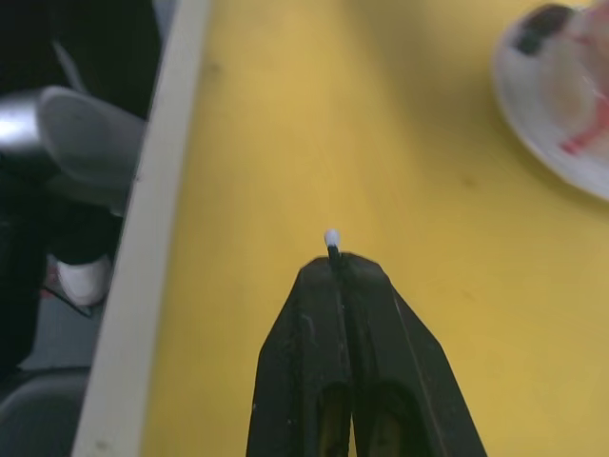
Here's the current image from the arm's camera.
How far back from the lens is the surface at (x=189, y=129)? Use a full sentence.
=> The surface at (x=189, y=129) lies at roughly 0.163 metres from the camera.
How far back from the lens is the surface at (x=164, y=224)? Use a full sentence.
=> The surface at (x=164, y=224) lies at roughly 0.146 metres from the camera.
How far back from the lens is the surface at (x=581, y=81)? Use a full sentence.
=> The surface at (x=581, y=81) lies at roughly 0.156 metres from the camera.
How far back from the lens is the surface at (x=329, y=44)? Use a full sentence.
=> The surface at (x=329, y=44) lies at roughly 0.188 metres from the camera.
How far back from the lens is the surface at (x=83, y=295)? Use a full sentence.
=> The surface at (x=83, y=295) lies at roughly 0.747 metres from the camera.
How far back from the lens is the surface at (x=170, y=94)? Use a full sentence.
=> The surface at (x=170, y=94) lies at roughly 0.169 metres from the camera.
